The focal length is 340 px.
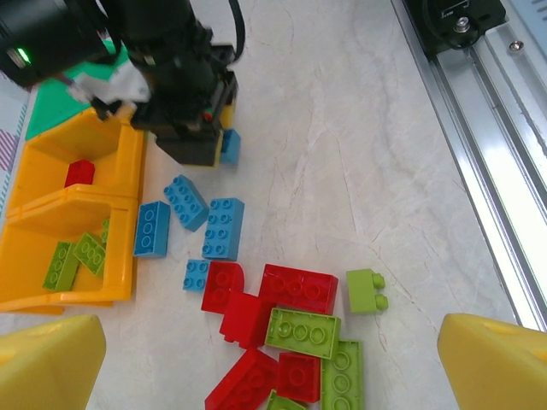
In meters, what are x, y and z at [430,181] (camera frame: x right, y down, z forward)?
(0.139, -0.021, 0.286)

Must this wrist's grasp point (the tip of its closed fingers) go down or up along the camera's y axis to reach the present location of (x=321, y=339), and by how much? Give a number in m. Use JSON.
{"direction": "down", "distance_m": 0.069}

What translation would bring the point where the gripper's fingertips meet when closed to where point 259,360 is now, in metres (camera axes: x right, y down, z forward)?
(-0.008, 0.091, 0.180)

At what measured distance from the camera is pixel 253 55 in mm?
440

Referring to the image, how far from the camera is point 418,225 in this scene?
279 mm

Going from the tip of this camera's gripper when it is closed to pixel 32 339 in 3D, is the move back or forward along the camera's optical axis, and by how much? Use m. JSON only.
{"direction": "back", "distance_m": 0.018}

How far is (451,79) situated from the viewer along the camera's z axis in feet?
1.01

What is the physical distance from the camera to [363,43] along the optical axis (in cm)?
36.7

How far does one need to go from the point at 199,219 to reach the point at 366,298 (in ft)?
0.66

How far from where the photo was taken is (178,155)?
0.32 m

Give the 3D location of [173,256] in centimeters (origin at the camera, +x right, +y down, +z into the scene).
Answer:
(-10.9, 5.8, 38.5)

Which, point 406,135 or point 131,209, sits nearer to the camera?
point 406,135

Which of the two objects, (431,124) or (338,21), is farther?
(338,21)

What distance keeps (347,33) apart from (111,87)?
263 mm

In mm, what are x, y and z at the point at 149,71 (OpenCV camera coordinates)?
(-89, -101, 249)

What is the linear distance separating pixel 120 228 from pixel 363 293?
0.918 feet

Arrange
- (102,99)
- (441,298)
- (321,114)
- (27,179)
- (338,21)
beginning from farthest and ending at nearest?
(27,179), (338,21), (321,114), (102,99), (441,298)

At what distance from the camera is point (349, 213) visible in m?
0.31

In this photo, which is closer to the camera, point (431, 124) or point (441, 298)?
point (441, 298)

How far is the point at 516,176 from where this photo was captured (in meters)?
0.26

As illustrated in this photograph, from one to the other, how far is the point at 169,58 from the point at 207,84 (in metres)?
0.04

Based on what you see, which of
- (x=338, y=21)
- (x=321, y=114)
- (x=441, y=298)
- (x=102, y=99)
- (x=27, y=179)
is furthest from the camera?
(x=27, y=179)

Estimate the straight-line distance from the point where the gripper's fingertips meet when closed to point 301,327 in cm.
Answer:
20.0

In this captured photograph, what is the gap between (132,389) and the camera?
350 millimetres

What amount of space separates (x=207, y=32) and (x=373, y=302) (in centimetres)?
24.2

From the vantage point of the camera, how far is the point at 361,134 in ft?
1.09

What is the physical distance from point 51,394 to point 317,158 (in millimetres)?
302
